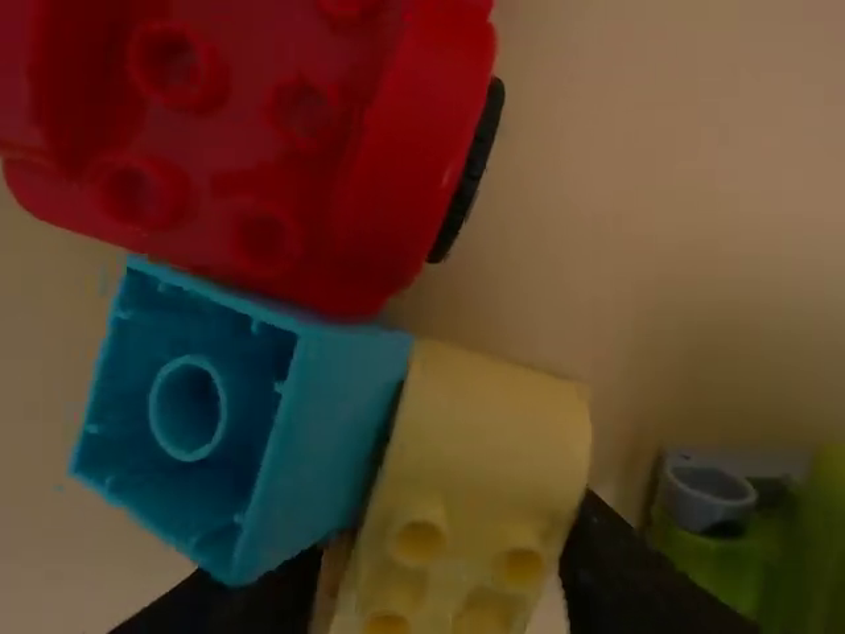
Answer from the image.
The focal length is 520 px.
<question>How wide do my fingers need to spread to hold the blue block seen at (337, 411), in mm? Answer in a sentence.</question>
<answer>The physical width of the blue block seen at (337, 411) comes out to 38 millimetres.</answer>
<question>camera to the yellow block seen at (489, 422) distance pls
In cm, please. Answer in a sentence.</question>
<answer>From the lens, the yellow block seen at (489, 422) is about 7.1 centimetres away.</answer>
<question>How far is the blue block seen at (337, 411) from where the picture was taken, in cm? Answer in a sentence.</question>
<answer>The camera sees the blue block seen at (337, 411) at a depth of 6.0 centimetres.</answer>
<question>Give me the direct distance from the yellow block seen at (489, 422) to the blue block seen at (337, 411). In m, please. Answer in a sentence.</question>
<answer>As the crow flies, the yellow block seen at (489, 422) to the blue block seen at (337, 411) is 0.022 metres.</answer>
